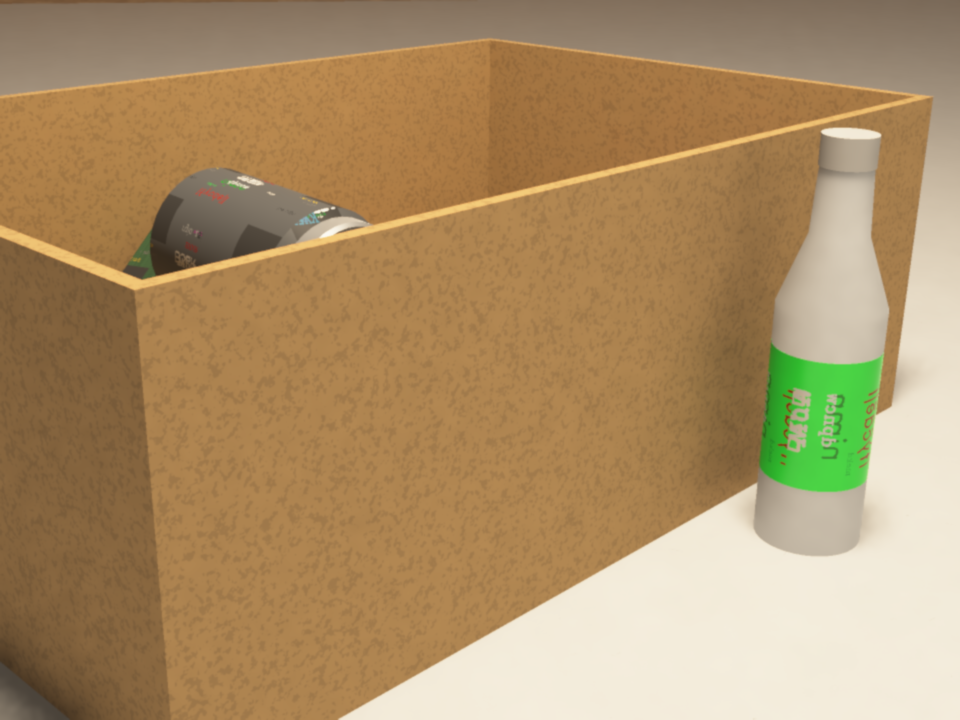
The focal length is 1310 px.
> What depth does the camera see the bottle at [825, 363] at?
27.2 inches
> Give the depth of the spot at pixel [403, 67] relative to the camera.
41.0 inches
> The spot at pixel [351, 429] further away than the spot at pixel [125, 165]? (Y/N)
N
